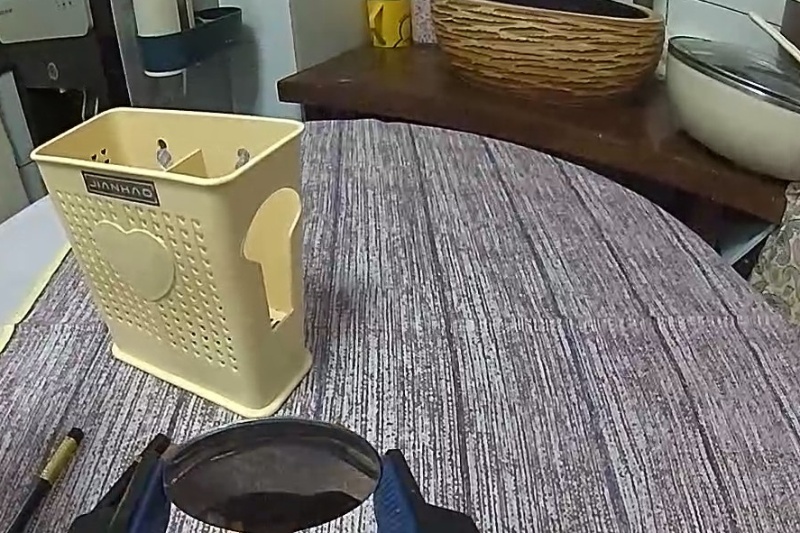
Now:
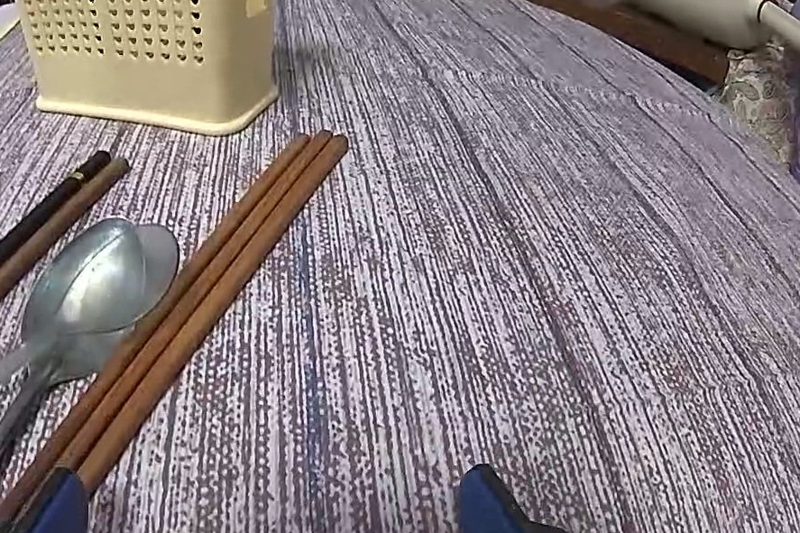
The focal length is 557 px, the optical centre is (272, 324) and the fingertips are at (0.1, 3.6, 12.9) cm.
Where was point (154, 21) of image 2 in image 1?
[197, 330]
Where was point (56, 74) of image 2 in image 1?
[124, 335]
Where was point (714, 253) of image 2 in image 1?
out of view
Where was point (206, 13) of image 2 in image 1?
[235, 335]
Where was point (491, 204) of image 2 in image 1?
[461, 505]
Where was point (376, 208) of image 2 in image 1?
[362, 515]
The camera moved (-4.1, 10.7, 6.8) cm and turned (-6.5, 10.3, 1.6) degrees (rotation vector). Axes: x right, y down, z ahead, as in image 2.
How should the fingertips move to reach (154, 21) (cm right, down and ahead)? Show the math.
Match in image 1: (197, 330)
Lens distortion: too large to triangulate
Depth by eye ≈ 21.7 cm
Right of the camera ≈ -5.2 cm
Down from the camera ≈ -13.5 cm
From the fingertips = (right, down, depth) − fingertips = (-5.2, -13.5, 21.7) − (0.1, 3.6, 12.9) = (-5.3, -17.1, 8.8) cm
Would closing now pinch that exact spot? no
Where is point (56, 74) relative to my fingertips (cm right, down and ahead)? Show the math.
Match in image 1: (124, 335)
Lens distortion: too large to triangulate
Depth by eye ≈ 26.1 cm
Right of the camera ≈ -11.6 cm
Down from the camera ≈ -13.4 cm
From the fingertips = (right, down, depth) − fingertips = (-11.6, -13.4, 26.1) − (0.1, 3.6, 12.9) = (-11.7, -17.0, 13.2) cm
Would closing now pinch that exact spot? no
